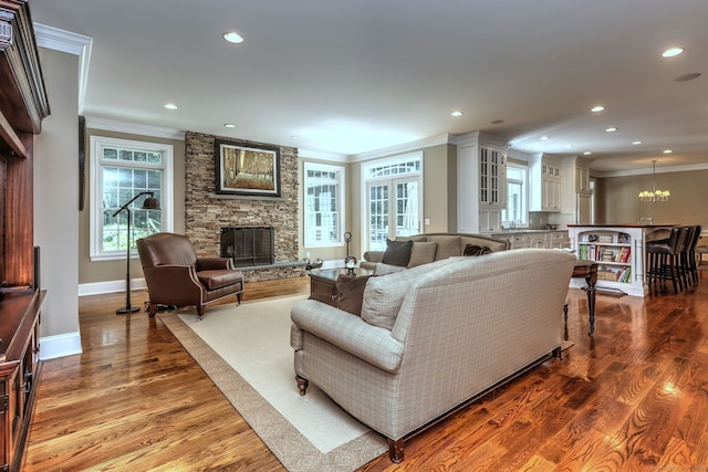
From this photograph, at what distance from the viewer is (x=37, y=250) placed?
249cm

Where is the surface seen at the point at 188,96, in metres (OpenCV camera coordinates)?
(-2.01, -1.69, 4.32)

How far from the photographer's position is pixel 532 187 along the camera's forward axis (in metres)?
8.16

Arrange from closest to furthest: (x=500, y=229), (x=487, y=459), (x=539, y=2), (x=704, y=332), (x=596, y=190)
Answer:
(x=487, y=459) → (x=539, y=2) → (x=704, y=332) → (x=500, y=229) → (x=596, y=190)

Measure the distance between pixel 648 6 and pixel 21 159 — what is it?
4451mm

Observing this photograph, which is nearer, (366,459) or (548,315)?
(366,459)

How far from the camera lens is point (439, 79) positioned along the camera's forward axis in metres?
3.79

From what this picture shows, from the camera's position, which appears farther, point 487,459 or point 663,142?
point 663,142

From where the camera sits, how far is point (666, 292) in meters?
5.32

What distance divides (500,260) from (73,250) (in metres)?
3.29

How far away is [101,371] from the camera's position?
261 cm

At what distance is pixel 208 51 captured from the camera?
3.16 metres

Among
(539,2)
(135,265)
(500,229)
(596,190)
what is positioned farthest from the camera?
(596,190)

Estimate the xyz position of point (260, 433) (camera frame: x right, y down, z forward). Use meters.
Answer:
(-0.48, 1.02, 1.83)

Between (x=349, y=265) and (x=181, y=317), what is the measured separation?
198 centimetres

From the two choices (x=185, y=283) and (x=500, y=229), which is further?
(x=500, y=229)

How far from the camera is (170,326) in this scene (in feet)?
12.2

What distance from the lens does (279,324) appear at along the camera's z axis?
3748 millimetres

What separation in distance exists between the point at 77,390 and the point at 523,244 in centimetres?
724

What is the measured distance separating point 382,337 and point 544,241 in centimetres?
748

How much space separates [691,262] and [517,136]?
11.9 ft

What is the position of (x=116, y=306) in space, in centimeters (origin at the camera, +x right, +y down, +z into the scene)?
(-305, 91, 457)

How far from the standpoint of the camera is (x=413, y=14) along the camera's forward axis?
2609 millimetres
